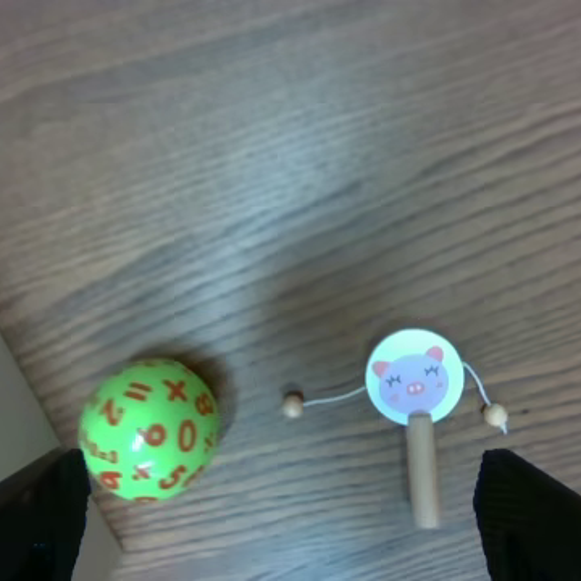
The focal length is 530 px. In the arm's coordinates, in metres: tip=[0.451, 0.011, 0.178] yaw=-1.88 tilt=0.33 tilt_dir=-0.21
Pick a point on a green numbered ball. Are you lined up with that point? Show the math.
Green numbered ball: pixel (150, 418)
Going straight down, the gripper lands at: (287, 319)
Error right in the image ≈ -0.057 m
Error up in the image ≈ -0.034 m
Image right, in the arm's axes = (cos(yaw), sin(yaw)) = (cos(-1.88), sin(-1.88)) = (-0.304, -0.953)
Image up, in the arm's axes = (-sin(yaw), cos(yaw)) = (0.953, -0.304)
Move = error right × image right + error up × image up = -0.057 × (-0.304, -0.953) + (-0.034) × (0.953, -0.304) = (-0.015, 0.065) m
Target = tip + move = (0.451, 0.011) + (-0.015, 0.065) = (0.436, 0.076) m
Distance to move = √((-0.015)² + 0.065²) = 0.067 m
Lined up (within 0.02 m)? 0.067 ≥ 0.02, so no
